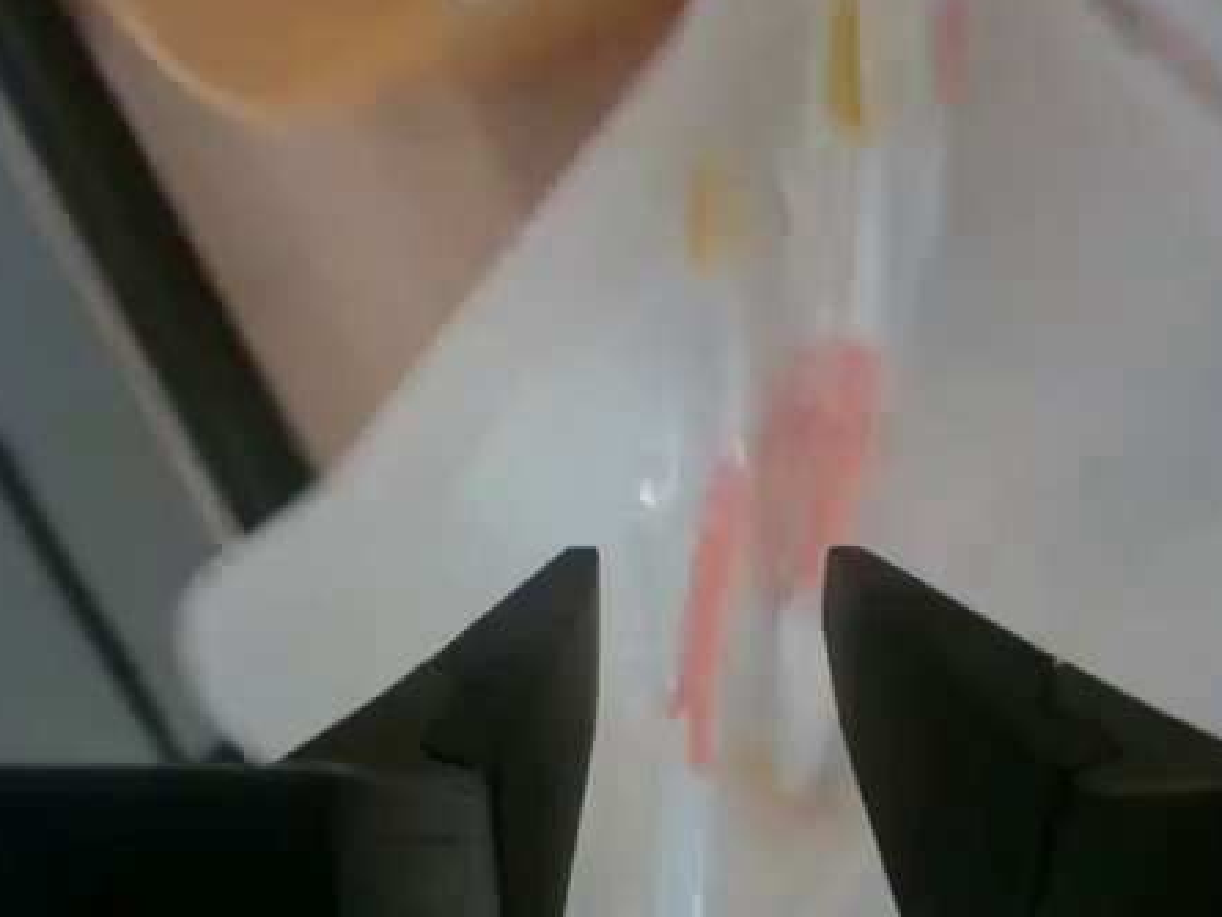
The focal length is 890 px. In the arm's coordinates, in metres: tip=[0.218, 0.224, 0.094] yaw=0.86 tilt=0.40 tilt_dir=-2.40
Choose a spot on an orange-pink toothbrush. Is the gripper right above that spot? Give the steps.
Orange-pink toothbrush: pixel (819, 437)
Where the gripper would land: (862, 401)
Error right in the picture ≈ -0.008 m
Error up in the picture ≈ -0.008 m
Picture right, in the arm's axes = (cos(yaw), sin(yaw)) = (cos(0.86), sin(0.86)) = (0.652, 0.758)
Picture up, in the arm's axes = (-sin(yaw), cos(yaw)) = (-0.758, 0.652)
Move = error right × picture right + error up × picture up = -0.008 × (0.652, 0.758) + (-0.008) × (-0.758, 0.652) = (0.001, -0.011) m
New position = tip + move = (0.218, 0.224) + (0.001, -0.011) = (0.219, 0.213) m
Length of the move = √(0.001² + (-0.011)²) = 0.011 m
Lined up (within 0.02 m)? 0.011 < 0.02, so yes
